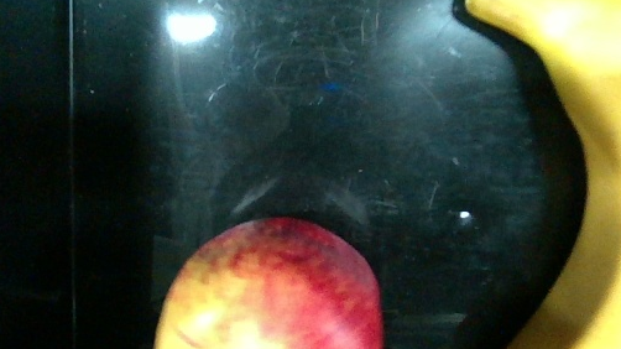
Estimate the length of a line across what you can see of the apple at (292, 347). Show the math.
Physical span ≈ 6.2 cm
Edges: (155, 347), (381, 347)
Span in pixels = 381 - 155 = 226 px
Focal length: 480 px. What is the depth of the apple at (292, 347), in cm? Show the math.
Distance from the camera = focal length * physical span / span in pixels = 480 * 6.2 / 226 = 13.2 cm
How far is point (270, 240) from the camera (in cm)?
13.5
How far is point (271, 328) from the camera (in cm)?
12.1
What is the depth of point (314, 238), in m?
0.141
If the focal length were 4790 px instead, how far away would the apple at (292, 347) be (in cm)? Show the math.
Distance from the camera = focal length * physical span / span in pixels = 4790 * 6.2 / 226 = 131.4 cm
